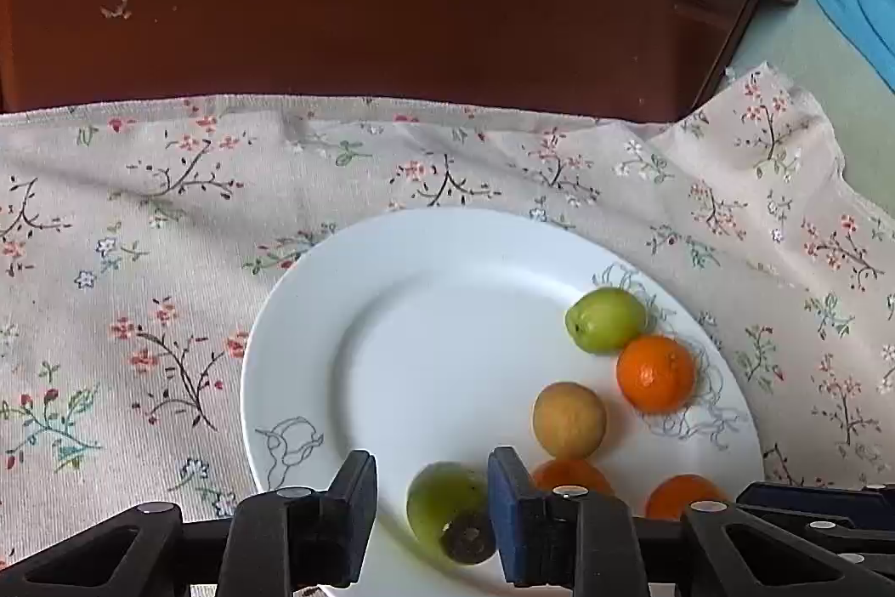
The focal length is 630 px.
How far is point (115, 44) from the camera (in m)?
0.253
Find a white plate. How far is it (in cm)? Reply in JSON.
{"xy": [399, 338], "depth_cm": 24.1}
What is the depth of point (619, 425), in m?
0.240
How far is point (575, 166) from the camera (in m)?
0.370
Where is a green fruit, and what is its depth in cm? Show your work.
Location: (603, 318)
Endpoints: (574, 343), (637, 298)
Size in pixels = √((637 - 574)² + (343 - 298)²) = 77 px
True size ≈ 3.3 cm
Depth = focal length × true size / size in pixels = 630 × 3.3 / 77 = 27.0 cm
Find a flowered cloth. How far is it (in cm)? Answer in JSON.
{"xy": [8, 321], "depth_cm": 20.2}
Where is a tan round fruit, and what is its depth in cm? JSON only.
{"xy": [569, 419], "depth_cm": 21.1}
